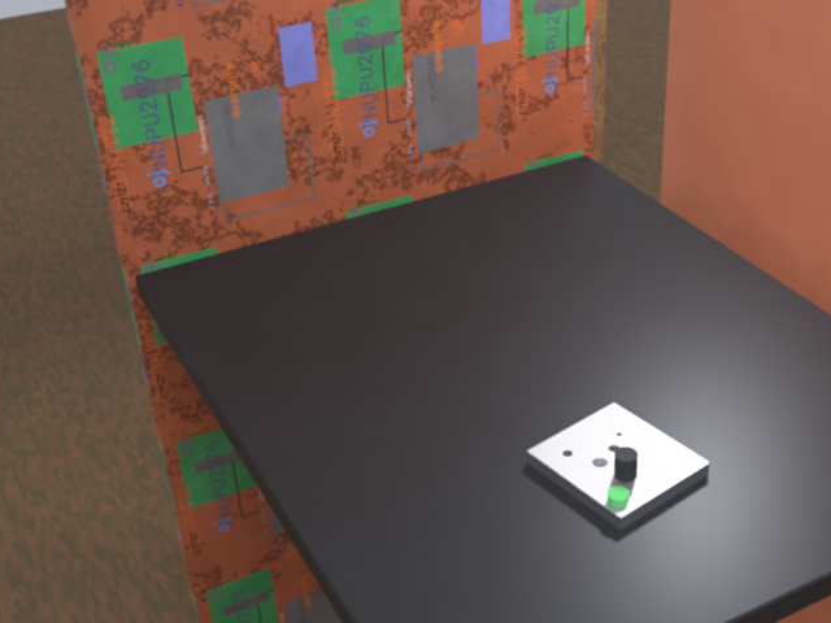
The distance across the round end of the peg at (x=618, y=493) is 2.0 centimeters.
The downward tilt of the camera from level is 32 deg.
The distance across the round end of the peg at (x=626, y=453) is 2.2 centimeters.
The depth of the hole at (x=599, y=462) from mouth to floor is 0.7 centimeters.
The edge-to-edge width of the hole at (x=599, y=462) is 1.6 centimeters.
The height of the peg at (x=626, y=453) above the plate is 2.5 centimeters.
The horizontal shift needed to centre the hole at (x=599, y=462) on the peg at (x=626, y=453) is 2.9 centimeters.
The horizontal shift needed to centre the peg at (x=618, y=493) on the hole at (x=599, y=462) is 5.4 centimeters.
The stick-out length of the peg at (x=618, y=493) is 0.7 centimeters.
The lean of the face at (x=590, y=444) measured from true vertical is 90 deg.
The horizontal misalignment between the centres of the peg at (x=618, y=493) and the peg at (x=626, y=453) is 3.5 centimeters.
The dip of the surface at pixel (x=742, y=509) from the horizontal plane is 0 deg.
